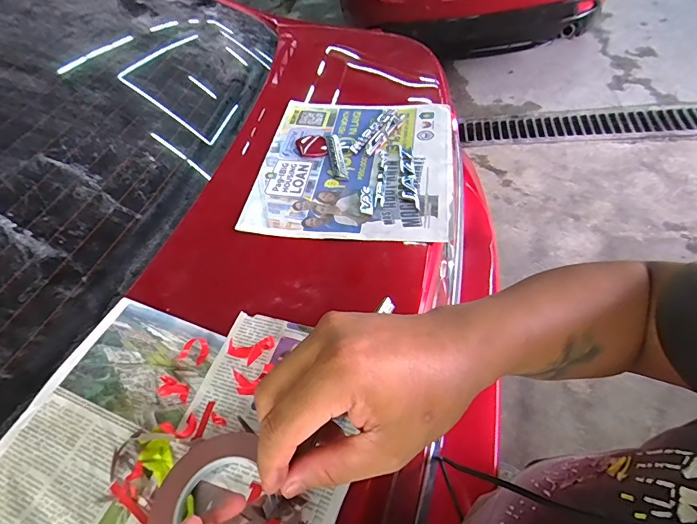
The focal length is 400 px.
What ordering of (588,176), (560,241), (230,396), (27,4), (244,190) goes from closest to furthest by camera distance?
1. (230,396)
2. (244,190)
3. (27,4)
4. (560,241)
5. (588,176)

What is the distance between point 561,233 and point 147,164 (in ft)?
5.888

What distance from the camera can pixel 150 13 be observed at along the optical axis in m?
0.826

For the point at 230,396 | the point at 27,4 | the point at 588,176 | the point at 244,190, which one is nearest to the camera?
the point at 230,396

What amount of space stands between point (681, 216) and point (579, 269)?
1.996 m

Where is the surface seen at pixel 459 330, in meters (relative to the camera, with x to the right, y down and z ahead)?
(0.067, 0.041, 0.244)

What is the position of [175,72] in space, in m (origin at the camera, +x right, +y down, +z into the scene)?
(-0.314, -0.343, 0.734)

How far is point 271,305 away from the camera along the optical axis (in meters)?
0.465

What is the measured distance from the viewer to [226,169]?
0.621 metres

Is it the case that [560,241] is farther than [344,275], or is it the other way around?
[560,241]

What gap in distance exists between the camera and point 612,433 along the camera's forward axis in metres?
1.319

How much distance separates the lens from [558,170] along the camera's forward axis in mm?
2122

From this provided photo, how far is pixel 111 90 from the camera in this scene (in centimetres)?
65.3

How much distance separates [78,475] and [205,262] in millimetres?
244

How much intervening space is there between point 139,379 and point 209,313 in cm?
9.5

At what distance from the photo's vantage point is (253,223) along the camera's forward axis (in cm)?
54.4

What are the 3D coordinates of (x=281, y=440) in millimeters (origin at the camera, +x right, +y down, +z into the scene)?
(-32, 86, 195)

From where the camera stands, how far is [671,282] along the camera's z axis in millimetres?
316

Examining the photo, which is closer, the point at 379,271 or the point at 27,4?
the point at 379,271

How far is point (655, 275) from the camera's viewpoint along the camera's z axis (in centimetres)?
33.4

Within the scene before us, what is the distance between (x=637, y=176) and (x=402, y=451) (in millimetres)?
2304

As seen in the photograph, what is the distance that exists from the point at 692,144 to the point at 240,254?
8.231 feet

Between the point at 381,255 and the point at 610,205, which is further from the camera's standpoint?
the point at 610,205
